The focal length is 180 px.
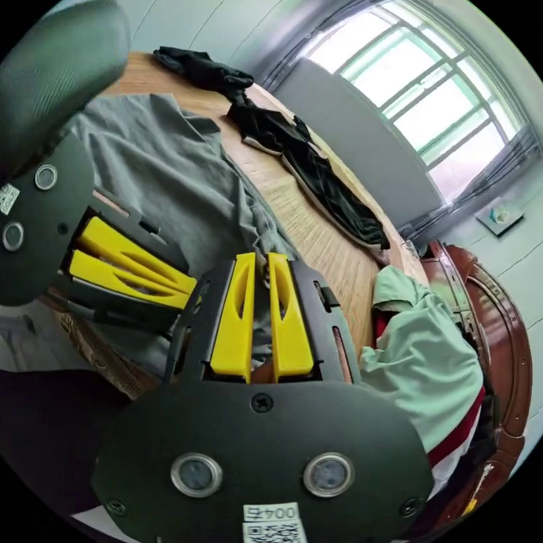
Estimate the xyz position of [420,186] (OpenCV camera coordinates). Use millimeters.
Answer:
(1812, -987, 1641)

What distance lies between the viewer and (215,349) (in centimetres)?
6.5

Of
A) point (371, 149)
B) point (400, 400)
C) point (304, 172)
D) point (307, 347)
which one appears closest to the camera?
point (307, 347)

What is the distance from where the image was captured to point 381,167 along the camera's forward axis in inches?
67.64

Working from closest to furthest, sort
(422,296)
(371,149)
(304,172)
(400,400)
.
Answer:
(400,400) < (422,296) < (304,172) < (371,149)

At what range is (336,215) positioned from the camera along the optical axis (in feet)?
1.73

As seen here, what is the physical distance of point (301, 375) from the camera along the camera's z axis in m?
0.06

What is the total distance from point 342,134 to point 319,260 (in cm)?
210.9

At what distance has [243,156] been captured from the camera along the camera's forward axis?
15.43 inches

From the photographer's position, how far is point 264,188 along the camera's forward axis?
0.38 m

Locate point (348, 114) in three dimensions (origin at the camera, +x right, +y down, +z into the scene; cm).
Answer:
(89.3, -174.6, 151.2)

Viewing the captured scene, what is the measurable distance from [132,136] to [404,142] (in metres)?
2.51

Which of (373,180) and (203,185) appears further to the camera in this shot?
(373,180)

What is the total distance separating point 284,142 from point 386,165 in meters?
1.94

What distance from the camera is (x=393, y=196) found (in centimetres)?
183.3

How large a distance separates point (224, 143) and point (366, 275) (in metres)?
0.54

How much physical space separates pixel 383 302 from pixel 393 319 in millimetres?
118

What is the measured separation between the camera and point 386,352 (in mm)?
266

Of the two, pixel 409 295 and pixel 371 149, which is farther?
pixel 371 149

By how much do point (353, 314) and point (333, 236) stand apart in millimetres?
222

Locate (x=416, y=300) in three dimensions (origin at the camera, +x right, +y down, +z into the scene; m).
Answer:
(0.379, 0.080, 0.391)

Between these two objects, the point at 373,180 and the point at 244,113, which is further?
the point at 373,180

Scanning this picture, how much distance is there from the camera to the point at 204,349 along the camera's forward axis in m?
0.06
